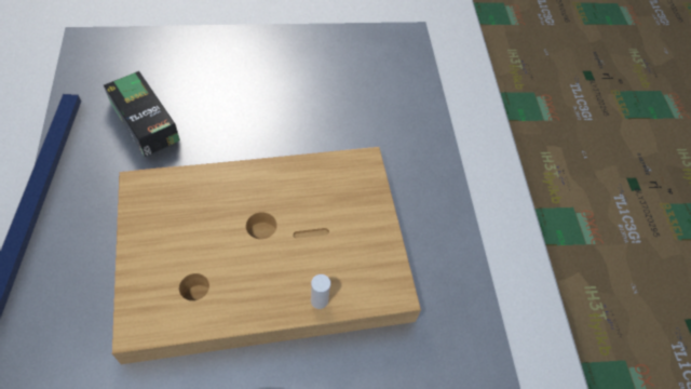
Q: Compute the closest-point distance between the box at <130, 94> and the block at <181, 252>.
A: 26 mm.
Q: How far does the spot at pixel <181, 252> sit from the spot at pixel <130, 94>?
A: 142 mm.
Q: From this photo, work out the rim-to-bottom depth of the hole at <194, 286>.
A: 18 mm.
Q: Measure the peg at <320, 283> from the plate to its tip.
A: 26 mm.
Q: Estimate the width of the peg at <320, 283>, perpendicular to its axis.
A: 11 mm.
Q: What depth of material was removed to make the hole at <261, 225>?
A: 14 mm.
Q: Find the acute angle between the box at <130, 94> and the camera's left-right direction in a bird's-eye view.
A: 55 degrees.
